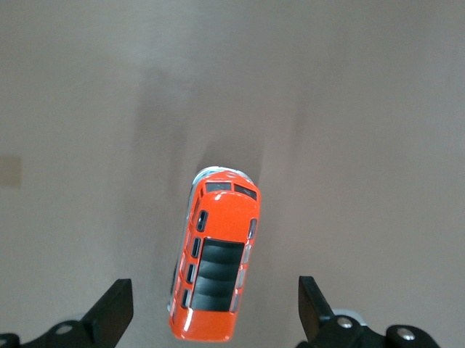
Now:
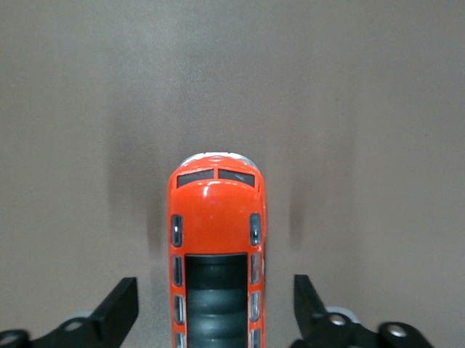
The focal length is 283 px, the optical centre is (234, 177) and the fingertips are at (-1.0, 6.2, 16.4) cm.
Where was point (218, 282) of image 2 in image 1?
[222, 258]
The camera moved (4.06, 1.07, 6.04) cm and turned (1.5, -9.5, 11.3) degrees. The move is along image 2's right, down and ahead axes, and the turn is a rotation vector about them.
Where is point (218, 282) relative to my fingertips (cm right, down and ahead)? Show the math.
Match in image 1: (222, 258)
Lens distortion: small
Without the rotation = (222, 258) rotated by (-1.5, 9.5, -11.3) degrees = (286, 263)
Disparity in x = 286 - 218 = 68 px
Pixels from centre = 286 - 234 = 52 px
Depth = (focal length * move right - pixels from centre * move ahead) / disparity = (283 * 4.06 - 52 * 6.04) / 68 = (1148.98 - 314.08) / 68 = 834.9 / 68 = 12.3 cm
Right of the camera = (x - centre x) * depth / focal length = (218 - 234) * 12.3 / 283 = -0.7 cm
Down from the camera = (y - centre y) * depth / focal length = (282 - 177) * 12.3 / 283 = 4.6 cm
Offset = (right, down, depth) - fingertips = (-0.7, 4.6, 12.3) - (-1.0, 6.2, 16.4) = (0.3, -1.6, -4.1) cm
Would closing now pinch that exact spot? no
